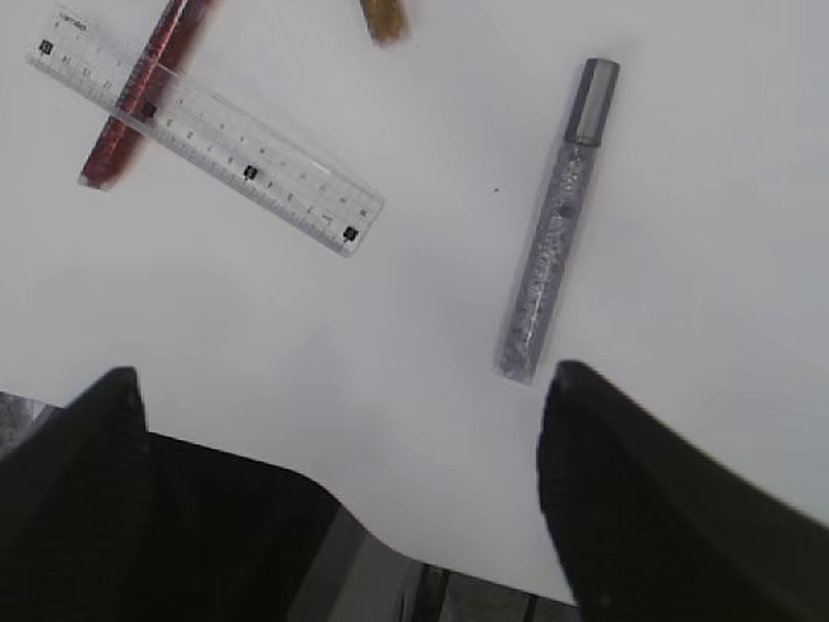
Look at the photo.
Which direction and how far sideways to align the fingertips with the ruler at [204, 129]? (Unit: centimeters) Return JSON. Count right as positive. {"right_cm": -5.3}
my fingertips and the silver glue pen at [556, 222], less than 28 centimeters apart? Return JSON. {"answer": true}
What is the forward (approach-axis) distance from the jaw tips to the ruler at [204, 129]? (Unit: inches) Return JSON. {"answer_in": 8.1}
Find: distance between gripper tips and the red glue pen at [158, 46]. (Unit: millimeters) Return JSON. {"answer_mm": 229}
